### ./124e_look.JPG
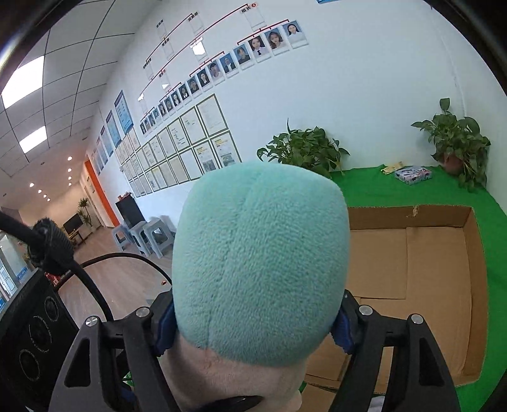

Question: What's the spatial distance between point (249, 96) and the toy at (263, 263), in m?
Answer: 1.82 m

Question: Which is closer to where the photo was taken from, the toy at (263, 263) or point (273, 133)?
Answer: The toy at (263, 263)

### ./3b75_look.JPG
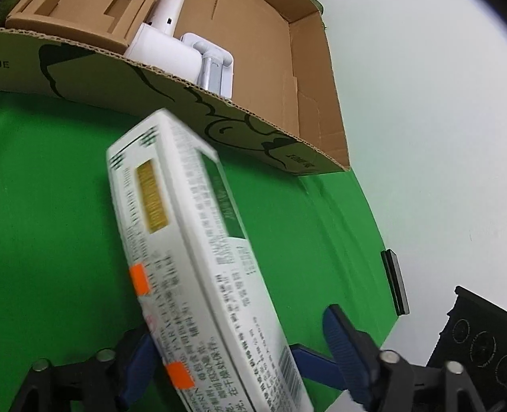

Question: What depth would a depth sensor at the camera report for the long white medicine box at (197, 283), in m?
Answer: 0.08 m

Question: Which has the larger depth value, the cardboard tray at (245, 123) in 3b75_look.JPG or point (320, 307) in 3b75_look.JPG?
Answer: Point (320, 307) in 3b75_look.JPG

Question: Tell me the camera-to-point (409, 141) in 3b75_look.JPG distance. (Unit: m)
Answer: 0.57 m

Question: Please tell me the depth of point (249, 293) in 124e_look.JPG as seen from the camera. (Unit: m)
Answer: 0.07 m

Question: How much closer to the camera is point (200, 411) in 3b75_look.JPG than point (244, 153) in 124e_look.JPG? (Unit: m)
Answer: 1.83 m

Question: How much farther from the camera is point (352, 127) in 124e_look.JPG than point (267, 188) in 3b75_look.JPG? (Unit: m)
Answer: 0.97 m

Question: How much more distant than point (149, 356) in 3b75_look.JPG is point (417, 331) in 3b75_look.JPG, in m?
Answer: 0.40 m

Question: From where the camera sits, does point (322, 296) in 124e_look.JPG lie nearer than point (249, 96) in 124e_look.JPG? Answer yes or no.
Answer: Yes

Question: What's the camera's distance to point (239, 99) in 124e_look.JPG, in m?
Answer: 1.58 m

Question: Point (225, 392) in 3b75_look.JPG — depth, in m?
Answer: 0.07 m

